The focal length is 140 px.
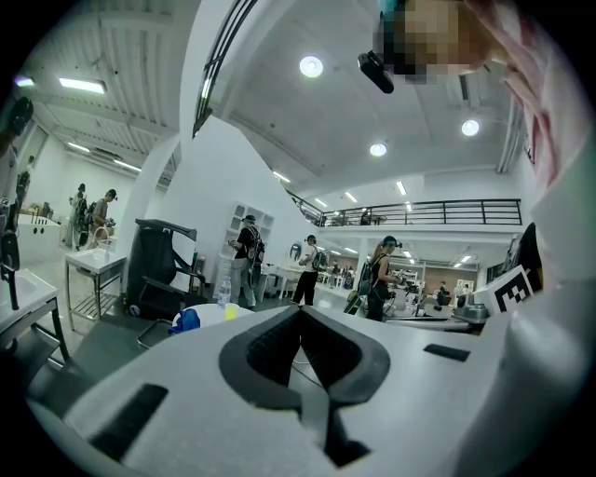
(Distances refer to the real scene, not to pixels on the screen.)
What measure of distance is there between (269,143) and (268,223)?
196.53 inches

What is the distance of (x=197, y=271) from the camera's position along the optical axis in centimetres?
187.9

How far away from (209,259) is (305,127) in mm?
5777

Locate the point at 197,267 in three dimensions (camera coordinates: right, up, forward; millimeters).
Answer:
(-1551, -477, 1878)

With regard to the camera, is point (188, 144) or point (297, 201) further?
point (297, 201)

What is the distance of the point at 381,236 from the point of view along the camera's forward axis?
4459mm

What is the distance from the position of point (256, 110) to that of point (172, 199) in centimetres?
501.2

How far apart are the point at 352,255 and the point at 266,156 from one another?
6739mm

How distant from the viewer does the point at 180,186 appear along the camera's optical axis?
2.125m

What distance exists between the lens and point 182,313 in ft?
1.437

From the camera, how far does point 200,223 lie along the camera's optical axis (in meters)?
2.417

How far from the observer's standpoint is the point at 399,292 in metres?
2.596

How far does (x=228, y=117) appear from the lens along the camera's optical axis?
179.01 inches

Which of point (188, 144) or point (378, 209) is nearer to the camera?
point (188, 144)

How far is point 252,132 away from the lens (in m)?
5.351

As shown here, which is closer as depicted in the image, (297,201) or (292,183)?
(297,201)

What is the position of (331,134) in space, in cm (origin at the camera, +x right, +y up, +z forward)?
(136.8, 412.7, 480.5)

